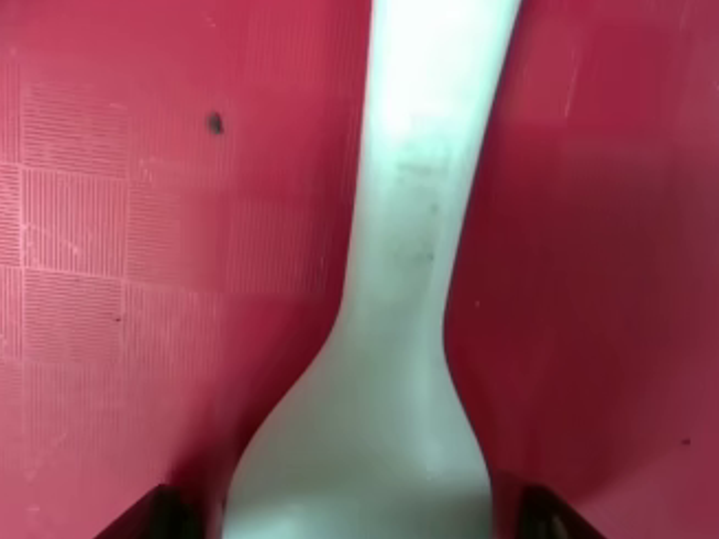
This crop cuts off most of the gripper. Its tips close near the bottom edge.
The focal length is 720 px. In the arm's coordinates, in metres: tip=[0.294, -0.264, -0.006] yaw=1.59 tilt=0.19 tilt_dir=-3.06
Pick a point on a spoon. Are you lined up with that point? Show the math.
Spoon: at (359, 511)
Where the gripper would land: (350, 520)
Gap right in the picture: about 0.001 m
Gap up in the picture: about 0.004 m
Picture right, in the arm's axes = (cos(yaw), sin(yaw)) = (cos(1.59), sin(1.59)) = (-0.019, 1.000)
Picture up, in the arm's axes = (-sin(yaw), cos(yaw)) = (-1.000, -0.019)
Move = gap right * picture right + gap up * picture up = 0.001 * (-0.019, 1.000) + 0.004 * (-1.000, -0.019) = (-0.004, 0.001) m
New position = tip + move = (0.294, -0.264) + (-0.004, 0.001) = (0.290, -0.263) m
Length of the move = sqrt((-0.004)^2 + 0.001^2) = 0.004 m
Lined up (within 0.02 m)? 0.004 < 0.02, so yes
